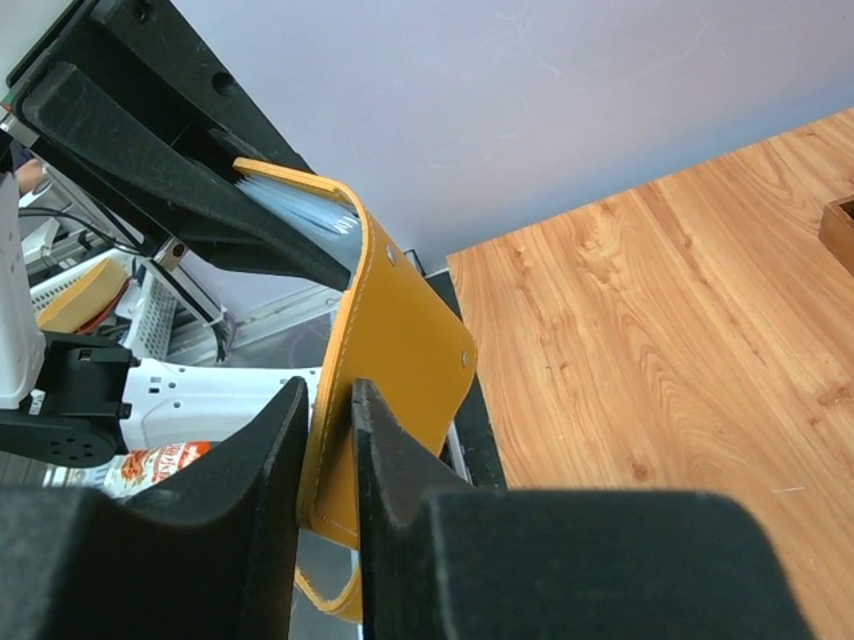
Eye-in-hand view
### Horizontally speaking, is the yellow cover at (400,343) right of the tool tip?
yes

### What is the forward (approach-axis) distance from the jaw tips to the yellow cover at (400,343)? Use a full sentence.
In the gripper's forward direction, the gap from the tips to the yellow cover at (400,343) measures 2 cm.

